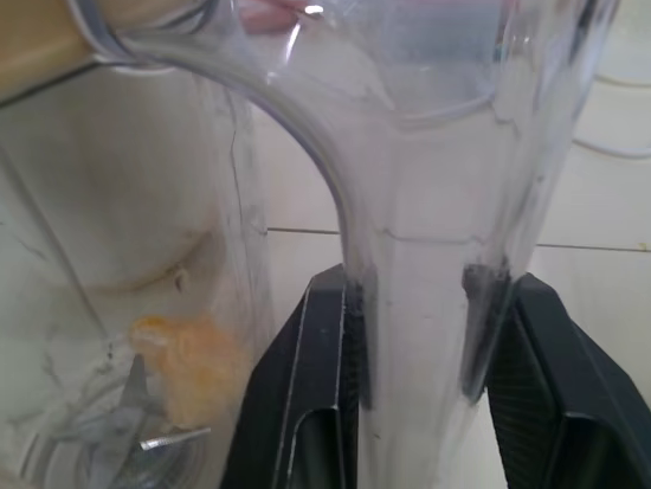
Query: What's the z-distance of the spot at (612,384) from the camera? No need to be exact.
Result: About 61 mm.
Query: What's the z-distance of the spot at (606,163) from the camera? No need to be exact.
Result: About 275 mm.
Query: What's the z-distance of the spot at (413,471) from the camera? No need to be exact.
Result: About 98 mm.
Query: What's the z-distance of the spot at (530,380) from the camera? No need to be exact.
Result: About 64 mm.
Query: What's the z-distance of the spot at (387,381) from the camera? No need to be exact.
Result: About 78 mm.
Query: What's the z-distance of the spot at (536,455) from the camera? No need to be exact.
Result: About 63 mm.
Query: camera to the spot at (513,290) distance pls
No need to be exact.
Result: The depth is 72 mm.
